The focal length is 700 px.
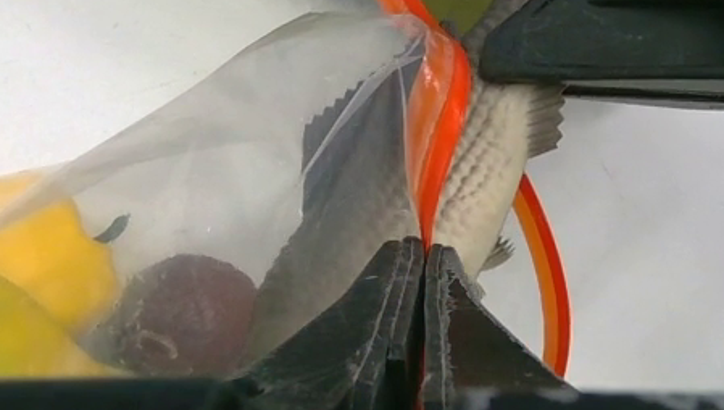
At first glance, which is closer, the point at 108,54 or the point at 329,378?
the point at 329,378

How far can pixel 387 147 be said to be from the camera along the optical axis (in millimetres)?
174

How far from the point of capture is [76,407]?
36 mm

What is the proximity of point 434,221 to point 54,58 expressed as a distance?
285mm

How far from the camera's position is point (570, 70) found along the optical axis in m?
0.186

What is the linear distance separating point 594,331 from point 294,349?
378 millimetres

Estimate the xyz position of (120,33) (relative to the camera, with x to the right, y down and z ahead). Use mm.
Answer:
(-132, -95, 400)

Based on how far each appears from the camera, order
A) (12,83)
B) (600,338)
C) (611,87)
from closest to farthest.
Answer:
(611,87)
(12,83)
(600,338)

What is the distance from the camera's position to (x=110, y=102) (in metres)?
0.379

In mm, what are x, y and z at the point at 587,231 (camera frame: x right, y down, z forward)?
(155, 18, 467)

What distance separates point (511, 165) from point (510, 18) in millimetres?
43

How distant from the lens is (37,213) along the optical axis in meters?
0.302

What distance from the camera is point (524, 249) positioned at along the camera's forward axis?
0.438 meters

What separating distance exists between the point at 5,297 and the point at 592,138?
0.397 metres

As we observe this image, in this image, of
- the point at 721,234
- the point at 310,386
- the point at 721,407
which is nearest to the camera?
the point at 721,407

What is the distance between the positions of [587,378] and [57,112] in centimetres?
32.7

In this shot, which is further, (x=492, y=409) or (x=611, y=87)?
(x=611, y=87)

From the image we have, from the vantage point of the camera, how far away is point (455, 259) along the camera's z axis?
132mm

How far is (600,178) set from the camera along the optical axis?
0.496m

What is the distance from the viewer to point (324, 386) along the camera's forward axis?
3.07 inches

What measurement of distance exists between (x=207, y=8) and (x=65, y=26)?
3.16 inches

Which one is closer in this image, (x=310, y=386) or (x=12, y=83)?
(x=310, y=386)

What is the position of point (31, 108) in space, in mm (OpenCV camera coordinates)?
(-160, -47, 361)
